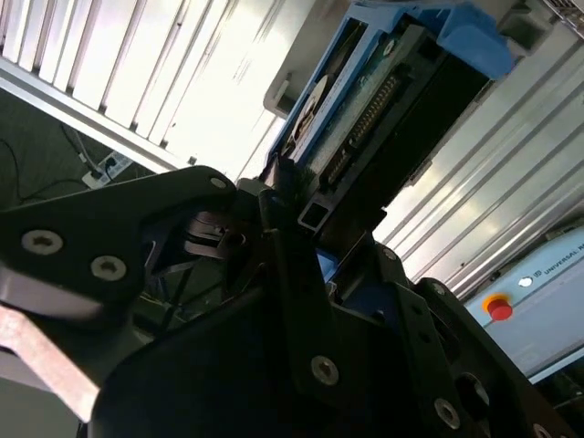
Q: Which one is more in the foreground, the spot at x=200, y=346 or the spot at x=570, y=281?
A: The spot at x=200, y=346
Q: Is the spot at x=197, y=274 less than 60 cm away from where the picture was taken? (Y/N)
A: N
Q: Estimate the distance between the camera and the spot at x=452, y=148. I need it in cm.
A: 43.4 cm
